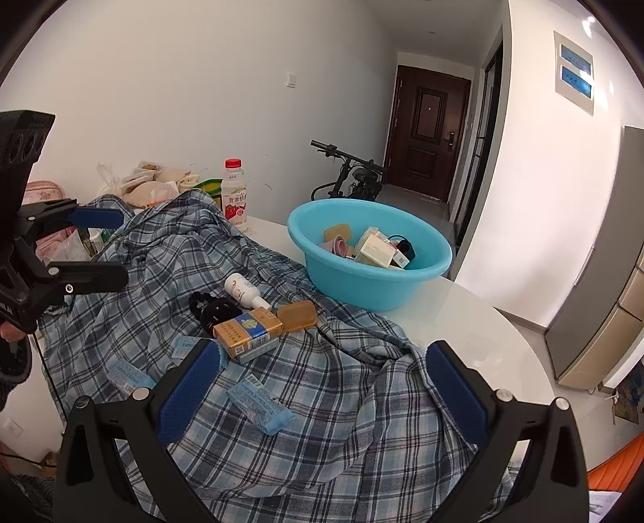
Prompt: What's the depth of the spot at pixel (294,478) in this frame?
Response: roughly 19.2 centimeters

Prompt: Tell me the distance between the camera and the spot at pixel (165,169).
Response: roughly 69.8 centimeters

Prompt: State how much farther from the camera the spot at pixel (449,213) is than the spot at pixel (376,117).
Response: roughly 54.4 centimeters

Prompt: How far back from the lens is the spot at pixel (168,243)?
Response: roughly 43.7 centimeters

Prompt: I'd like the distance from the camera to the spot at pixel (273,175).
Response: roughly 140.7 centimeters

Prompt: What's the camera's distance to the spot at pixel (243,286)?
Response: roughly 39.0 centimeters

